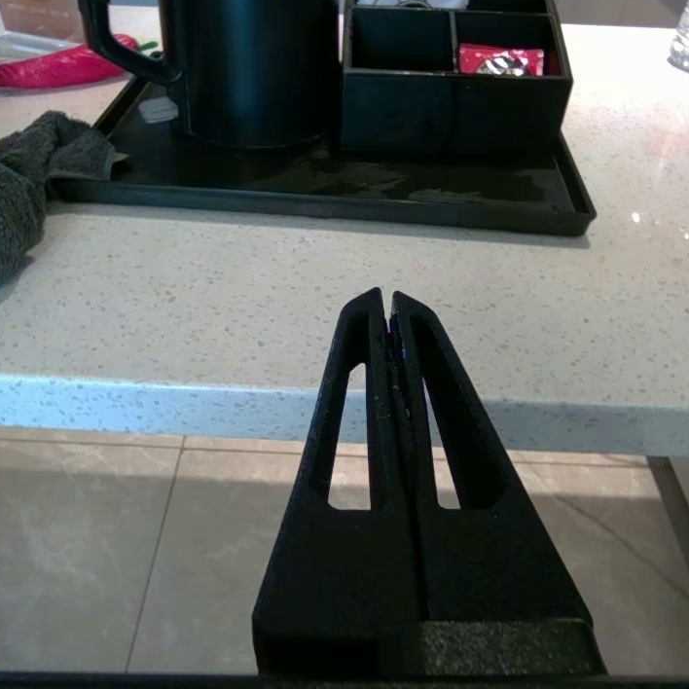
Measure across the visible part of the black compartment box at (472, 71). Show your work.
Real size ≈ 16.2 cm
Endpoints: (344, 71), (569, 71)
Size in pixels = 569 - 344 = 225 px
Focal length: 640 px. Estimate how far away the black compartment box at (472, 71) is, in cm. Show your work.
Distance = focal length * real size / size in pixels = 640 * 16.2 / 225 = 46.1 cm
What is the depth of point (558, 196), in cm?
44.6
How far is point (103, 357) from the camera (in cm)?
32.4
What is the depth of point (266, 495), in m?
1.304
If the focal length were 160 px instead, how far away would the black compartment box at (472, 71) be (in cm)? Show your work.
Distance = focal length * real size / size in pixels = 160 * 16.2 / 225 = 11.5 cm
